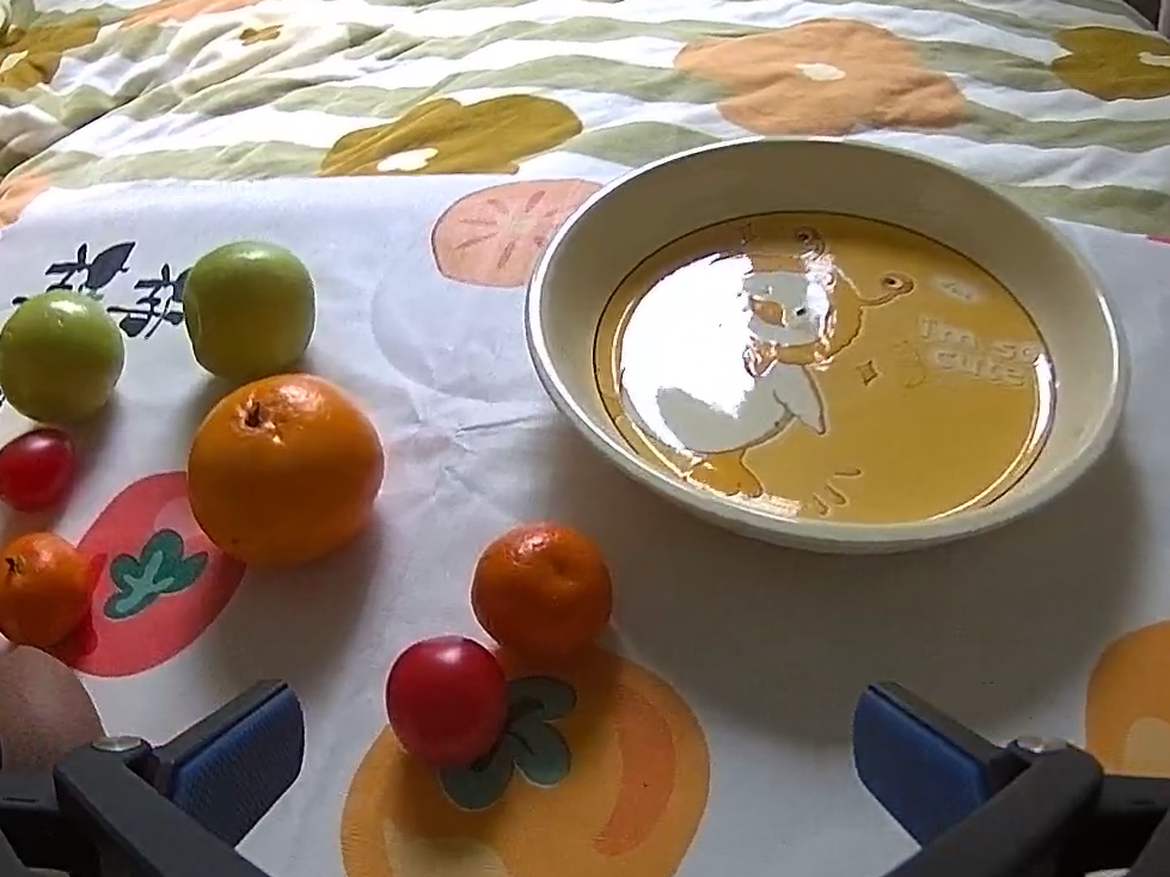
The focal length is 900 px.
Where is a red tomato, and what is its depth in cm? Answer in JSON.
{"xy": [447, 699], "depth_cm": 21.3}
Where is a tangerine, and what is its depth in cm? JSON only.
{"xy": [543, 586], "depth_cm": 22.5}
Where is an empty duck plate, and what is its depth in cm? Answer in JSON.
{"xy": [829, 344], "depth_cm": 29.7}
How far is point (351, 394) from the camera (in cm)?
31.6
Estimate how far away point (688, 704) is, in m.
0.228
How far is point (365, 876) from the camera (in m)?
0.206
